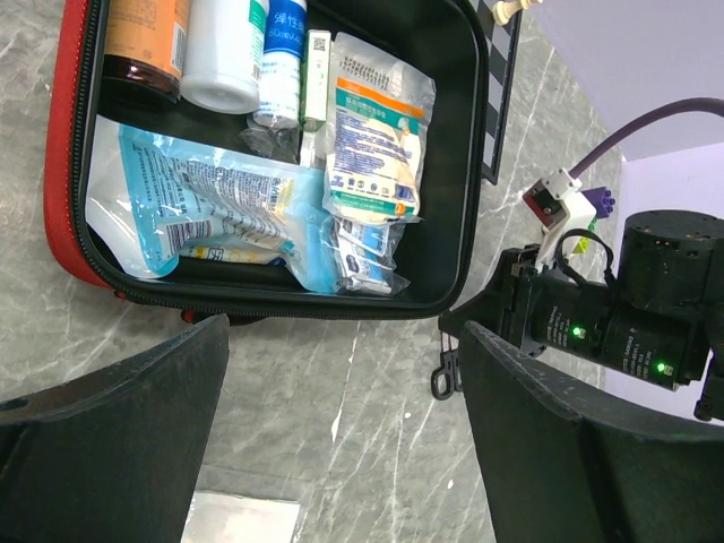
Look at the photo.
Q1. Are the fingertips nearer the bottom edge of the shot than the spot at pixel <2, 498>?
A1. no

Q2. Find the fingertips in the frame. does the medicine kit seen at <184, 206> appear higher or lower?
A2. higher

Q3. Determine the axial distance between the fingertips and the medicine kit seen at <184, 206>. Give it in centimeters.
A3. around 9.7cm

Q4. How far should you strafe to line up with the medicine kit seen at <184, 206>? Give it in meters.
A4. left by 0.090m

